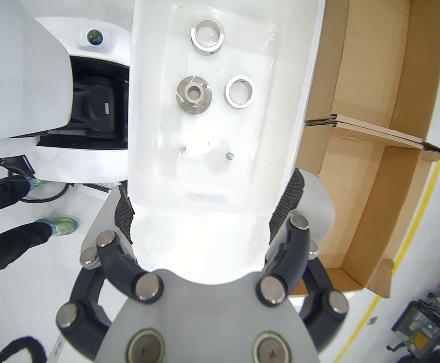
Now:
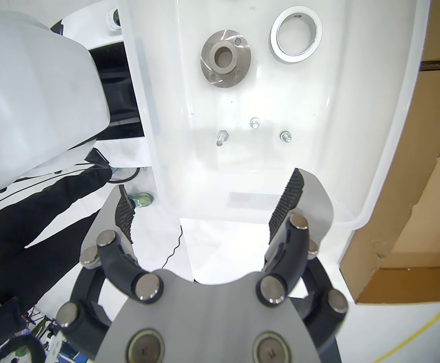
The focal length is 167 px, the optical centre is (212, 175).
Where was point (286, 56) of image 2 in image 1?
[233, 103]
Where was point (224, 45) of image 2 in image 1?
[196, 85]
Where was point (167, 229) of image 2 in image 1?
hidden
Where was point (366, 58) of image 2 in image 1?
[279, 114]
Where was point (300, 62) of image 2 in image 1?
[242, 109]
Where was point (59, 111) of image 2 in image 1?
[30, 97]
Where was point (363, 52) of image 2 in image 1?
[277, 111]
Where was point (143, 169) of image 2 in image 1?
[74, 187]
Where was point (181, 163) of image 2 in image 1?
[141, 168]
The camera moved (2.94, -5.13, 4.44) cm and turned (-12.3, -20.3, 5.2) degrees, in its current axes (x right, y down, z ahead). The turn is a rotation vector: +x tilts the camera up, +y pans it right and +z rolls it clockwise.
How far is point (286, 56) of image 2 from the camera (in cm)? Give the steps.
Same point in image 1: (233, 103)
Lens distortion: too large to triangulate
Estimated depth ~ 16.8 cm
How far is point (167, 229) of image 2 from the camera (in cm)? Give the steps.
Same point in image 1: hidden, so can't triangulate
Estimated depth ~ 129.9 cm
